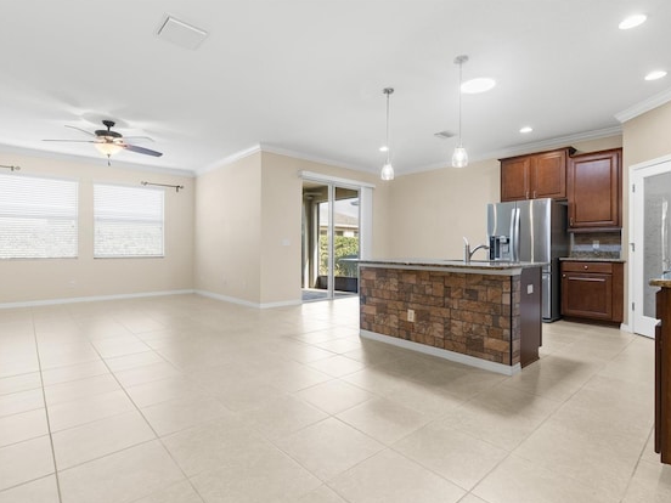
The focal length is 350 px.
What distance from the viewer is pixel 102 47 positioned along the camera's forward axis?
2.95 m

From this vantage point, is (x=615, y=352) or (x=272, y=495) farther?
(x=615, y=352)

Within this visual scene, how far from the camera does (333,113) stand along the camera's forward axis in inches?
179

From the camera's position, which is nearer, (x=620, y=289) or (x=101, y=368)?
(x=101, y=368)

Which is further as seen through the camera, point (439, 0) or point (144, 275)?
point (144, 275)

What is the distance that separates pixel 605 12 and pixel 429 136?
2952mm

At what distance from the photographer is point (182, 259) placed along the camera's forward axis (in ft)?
26.3

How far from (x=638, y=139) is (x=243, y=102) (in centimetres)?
478

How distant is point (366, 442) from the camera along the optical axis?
1.94 meters

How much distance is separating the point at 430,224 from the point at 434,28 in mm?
4983

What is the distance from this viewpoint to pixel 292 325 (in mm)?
4842

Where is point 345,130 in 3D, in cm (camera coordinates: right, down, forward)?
(15, -178, 523)

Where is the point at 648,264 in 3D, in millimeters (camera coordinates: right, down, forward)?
(3680, 151, 4266)

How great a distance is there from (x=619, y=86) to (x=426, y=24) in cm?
253

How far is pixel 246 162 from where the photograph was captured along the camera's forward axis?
642 cm

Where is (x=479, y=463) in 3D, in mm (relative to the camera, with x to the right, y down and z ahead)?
(711, 1051, 1773)

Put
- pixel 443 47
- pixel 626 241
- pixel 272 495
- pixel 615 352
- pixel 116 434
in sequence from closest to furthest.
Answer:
pixel 272 495 < pixel 116 434 < pixel 443 47 < pixel 615 352 < pixel 626 241

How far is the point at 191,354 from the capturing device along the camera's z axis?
11.5 ft

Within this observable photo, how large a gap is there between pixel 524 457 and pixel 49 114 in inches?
235

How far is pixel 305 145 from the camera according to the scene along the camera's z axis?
6017mm

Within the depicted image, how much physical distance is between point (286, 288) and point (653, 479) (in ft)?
17.4

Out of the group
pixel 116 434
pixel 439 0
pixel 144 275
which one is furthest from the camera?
pixel 144 275

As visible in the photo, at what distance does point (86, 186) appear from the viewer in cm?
674
